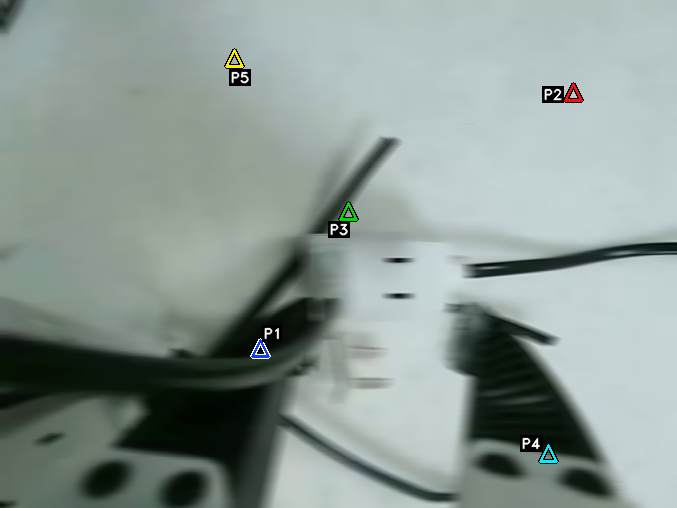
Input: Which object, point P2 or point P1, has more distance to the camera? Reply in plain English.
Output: Point P2 is further.
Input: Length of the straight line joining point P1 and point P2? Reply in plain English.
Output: Just about 6.9 inches.
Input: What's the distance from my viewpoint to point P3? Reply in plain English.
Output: Point P3 sits about 7.6 inches away.
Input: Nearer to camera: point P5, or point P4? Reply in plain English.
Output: Point P4, I think.
